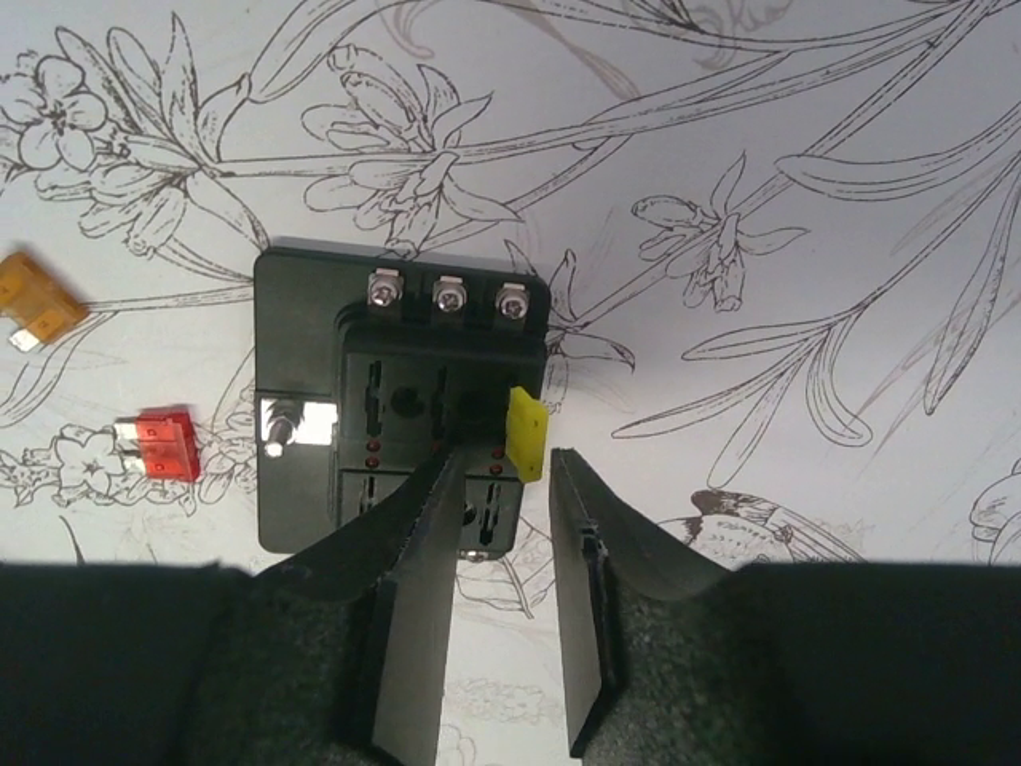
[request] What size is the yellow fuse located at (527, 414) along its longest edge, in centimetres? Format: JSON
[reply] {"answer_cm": 1.9}
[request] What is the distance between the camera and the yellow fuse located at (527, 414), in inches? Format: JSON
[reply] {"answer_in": 5.6}
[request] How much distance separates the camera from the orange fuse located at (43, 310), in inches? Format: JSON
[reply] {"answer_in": 5.6}
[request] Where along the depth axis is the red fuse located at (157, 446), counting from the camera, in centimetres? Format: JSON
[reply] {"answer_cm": 16.0}
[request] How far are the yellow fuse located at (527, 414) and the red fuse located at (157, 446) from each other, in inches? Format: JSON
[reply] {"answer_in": 3.8}
